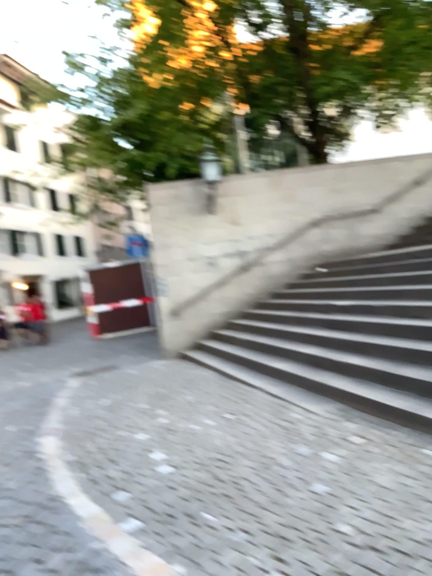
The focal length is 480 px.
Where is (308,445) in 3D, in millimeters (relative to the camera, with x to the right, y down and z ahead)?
(704, 1236, 3654)

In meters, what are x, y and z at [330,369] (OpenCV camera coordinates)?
(1.18, 0.89, 4.94)

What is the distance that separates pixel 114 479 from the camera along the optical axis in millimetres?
3664

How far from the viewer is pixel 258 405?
4.68 meters

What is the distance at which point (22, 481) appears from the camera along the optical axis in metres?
3.84

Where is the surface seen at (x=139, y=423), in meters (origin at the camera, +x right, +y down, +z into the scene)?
(-0.74, 1.39, 4.78)

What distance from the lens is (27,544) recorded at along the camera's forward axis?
114 inches

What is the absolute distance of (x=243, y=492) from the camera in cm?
307

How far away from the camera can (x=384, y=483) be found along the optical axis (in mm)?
2895

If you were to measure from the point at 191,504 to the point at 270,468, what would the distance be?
63 centimetres

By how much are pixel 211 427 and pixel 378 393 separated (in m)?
1.48

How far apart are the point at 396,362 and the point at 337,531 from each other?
2.49 metres

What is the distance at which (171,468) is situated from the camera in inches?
144

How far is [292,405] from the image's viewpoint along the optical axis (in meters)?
4.58

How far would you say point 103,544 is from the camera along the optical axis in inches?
109
